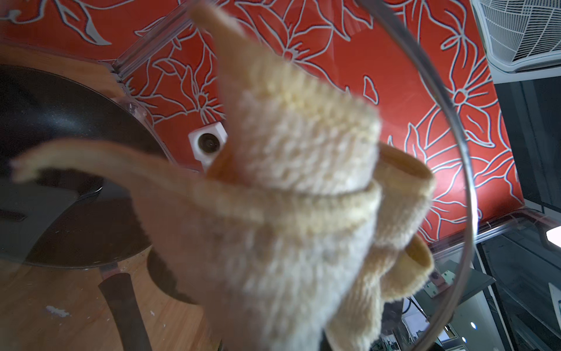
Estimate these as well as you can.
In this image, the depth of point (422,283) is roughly 9.9 cm.
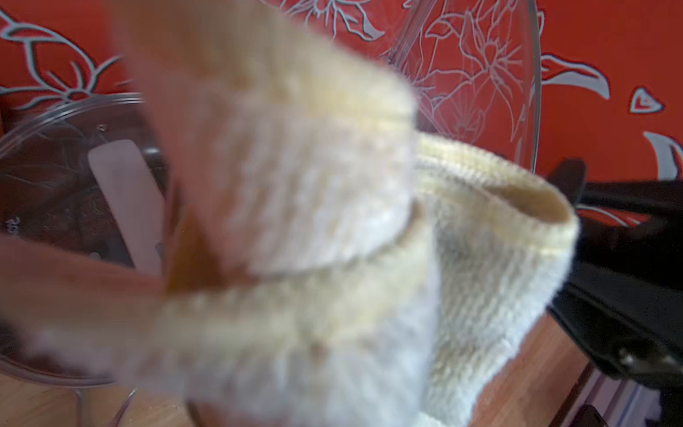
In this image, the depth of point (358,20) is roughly 63.1 cm.
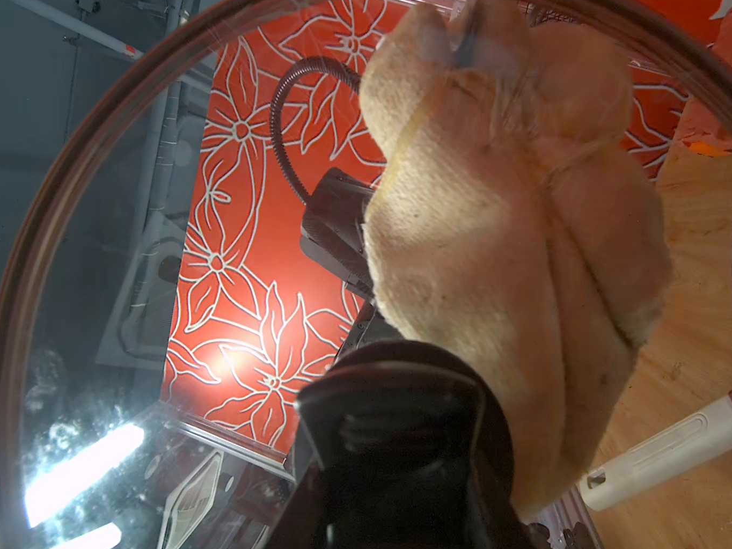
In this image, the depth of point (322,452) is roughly 8.1 cm.
